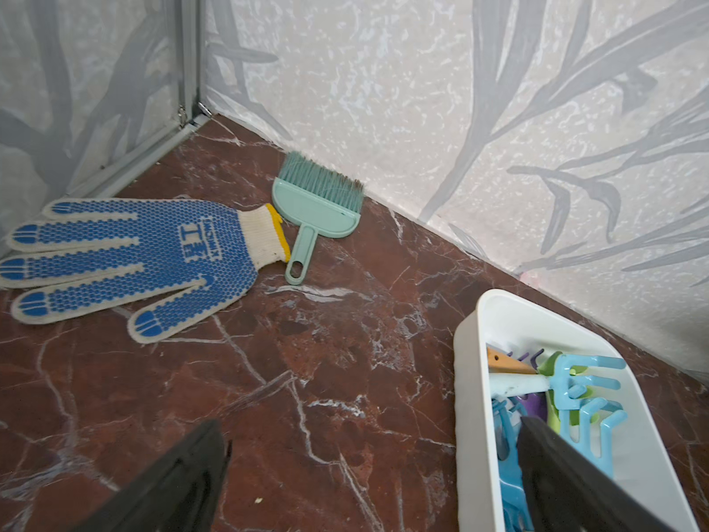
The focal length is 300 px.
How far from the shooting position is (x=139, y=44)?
0.34 meters

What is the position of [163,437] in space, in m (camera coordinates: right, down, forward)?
(-0.137, 0.116, 0.223)

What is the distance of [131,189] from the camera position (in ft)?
1.04

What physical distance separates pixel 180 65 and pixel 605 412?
67.8 centimetres

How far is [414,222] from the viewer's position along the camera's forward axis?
18.50 inches

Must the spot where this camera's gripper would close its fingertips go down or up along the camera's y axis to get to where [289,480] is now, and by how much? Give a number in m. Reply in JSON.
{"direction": "down", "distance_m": 0.107}

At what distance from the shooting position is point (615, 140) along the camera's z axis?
1.185 ft

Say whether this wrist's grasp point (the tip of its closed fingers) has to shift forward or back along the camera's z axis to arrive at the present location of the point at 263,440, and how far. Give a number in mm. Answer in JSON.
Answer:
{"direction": "forward", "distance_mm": 148}

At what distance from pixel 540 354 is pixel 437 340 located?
156 millimetres

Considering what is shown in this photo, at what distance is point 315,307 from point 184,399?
13.5 centimetres

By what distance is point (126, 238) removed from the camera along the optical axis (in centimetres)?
28.1

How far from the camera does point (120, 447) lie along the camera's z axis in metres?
0.21

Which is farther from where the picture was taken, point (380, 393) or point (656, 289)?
point (656, 289)

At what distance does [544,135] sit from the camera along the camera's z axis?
378 millimetres

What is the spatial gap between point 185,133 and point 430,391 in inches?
16.27

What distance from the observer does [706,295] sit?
47.8 centimetres

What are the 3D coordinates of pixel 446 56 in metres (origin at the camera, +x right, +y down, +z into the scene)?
(0.110, -0.232, 0.347)

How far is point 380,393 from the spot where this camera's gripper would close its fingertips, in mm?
218

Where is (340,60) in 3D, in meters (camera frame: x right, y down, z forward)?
(-0.017, -0.243, 0.377)

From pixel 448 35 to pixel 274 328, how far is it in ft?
1.17

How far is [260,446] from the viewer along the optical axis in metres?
0.24

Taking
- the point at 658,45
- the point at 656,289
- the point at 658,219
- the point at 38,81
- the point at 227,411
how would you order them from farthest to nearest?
1. the point at 656,289
2. the point at 658,219
3. the point at 658,45
4. the point at 38,81
5. the point at 227,411

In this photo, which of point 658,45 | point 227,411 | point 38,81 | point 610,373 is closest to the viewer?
point 227,411

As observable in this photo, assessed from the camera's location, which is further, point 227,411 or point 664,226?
point 664,226

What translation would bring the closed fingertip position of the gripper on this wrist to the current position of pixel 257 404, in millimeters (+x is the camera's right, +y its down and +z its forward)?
(-86, 59, 161)

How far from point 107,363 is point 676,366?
0.97 m

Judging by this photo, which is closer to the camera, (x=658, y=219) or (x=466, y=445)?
(x=466, y=445)
